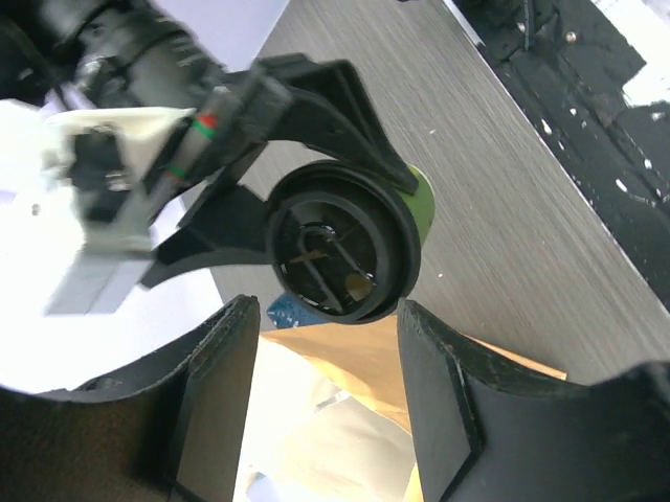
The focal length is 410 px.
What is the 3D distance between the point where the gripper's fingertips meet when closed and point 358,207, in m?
0.060

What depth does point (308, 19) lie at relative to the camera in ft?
2.145

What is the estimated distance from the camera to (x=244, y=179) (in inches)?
31.92

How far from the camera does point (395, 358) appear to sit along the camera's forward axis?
0.372 m

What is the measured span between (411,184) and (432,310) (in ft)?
1.186

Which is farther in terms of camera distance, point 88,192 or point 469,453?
point 88,192

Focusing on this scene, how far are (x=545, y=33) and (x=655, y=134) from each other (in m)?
0.150

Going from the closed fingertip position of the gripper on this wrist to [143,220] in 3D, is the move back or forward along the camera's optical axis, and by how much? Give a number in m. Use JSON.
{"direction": "back", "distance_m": 0.026}

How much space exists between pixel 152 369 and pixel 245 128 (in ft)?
0.326

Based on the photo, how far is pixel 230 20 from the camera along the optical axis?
0.703 metres

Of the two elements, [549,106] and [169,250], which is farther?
[549,106]

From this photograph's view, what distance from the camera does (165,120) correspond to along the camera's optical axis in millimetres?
149

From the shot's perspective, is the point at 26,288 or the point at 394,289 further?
the point at 394,289

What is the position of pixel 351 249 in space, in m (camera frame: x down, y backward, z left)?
(-0.002, -0.205, -0.008)

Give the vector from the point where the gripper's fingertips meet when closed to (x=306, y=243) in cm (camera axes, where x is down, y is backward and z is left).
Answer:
(-2.3, -6.6, 1.2)

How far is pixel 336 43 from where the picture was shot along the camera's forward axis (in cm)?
61.9

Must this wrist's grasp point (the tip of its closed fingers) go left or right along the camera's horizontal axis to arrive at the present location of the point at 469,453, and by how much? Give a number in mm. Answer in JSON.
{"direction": "right", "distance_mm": 27}

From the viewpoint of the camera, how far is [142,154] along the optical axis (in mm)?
144

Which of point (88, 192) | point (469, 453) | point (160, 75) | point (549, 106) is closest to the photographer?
point (469, 453)

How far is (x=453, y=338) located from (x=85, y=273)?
105 millimetres

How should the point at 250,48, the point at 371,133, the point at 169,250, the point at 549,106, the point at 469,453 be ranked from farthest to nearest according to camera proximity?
the point at 250,48 > the point at 549,106 > the point at 371,133 > the point at 169,250 > the point at 469,453

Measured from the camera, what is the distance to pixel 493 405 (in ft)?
0.203

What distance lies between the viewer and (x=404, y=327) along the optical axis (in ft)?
0.437

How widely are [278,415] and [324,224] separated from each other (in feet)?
1.040

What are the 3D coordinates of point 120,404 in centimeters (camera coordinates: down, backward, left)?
(2.0, -5.3, 2.8)

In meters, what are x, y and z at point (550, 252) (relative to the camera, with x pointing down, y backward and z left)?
(-0.001, -0.447, -0.234)
